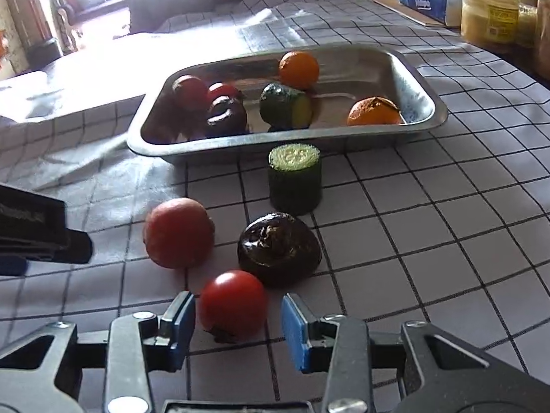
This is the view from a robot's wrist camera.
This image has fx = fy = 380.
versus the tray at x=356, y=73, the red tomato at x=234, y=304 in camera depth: closer
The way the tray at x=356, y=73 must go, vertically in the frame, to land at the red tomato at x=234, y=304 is down.
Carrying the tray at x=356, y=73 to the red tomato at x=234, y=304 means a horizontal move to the left in the frame.
